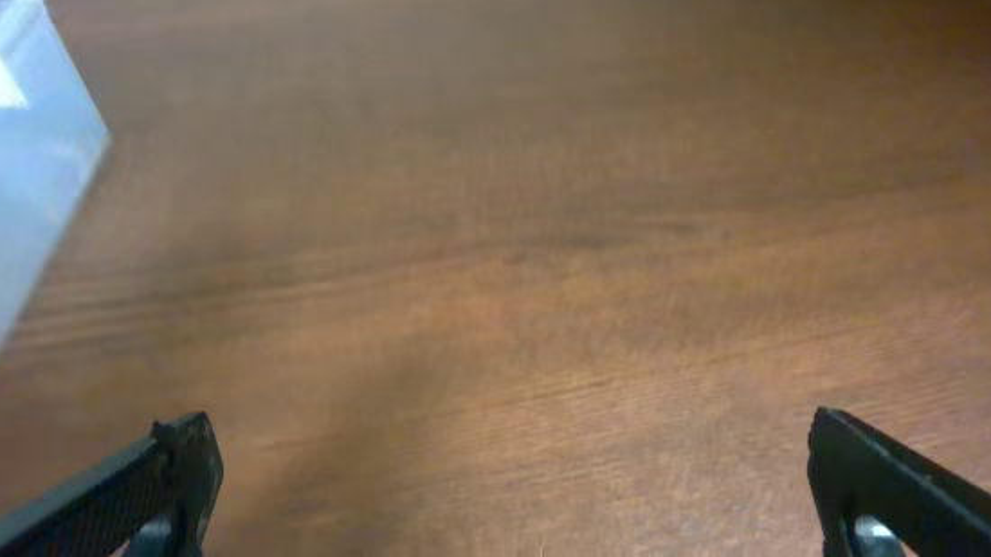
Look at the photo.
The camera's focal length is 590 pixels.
gap fingertips the container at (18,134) (m): 0.29
